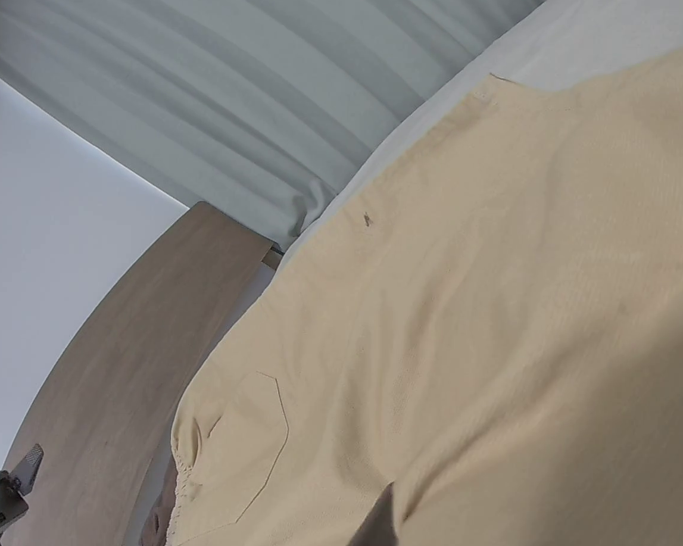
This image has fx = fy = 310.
Query: Depth estimate for point (183, 88), please.
A: 57.5 cm
B: 107.9 cm
Result: B
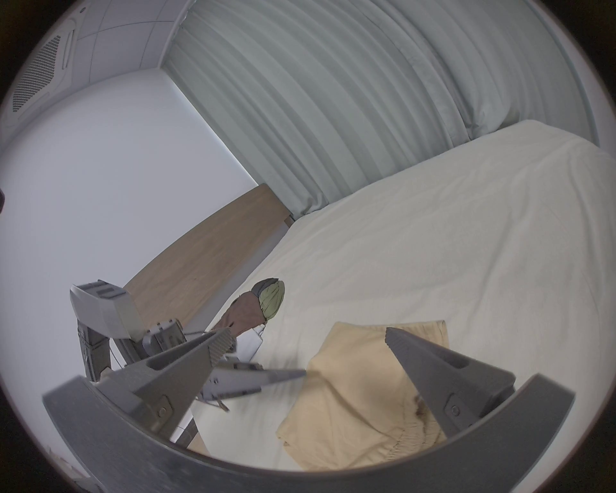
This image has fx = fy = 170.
Query: Depth estimate for point (259, 228), please.
A: 128.7 cm
B: 242.8 cm
Result: A
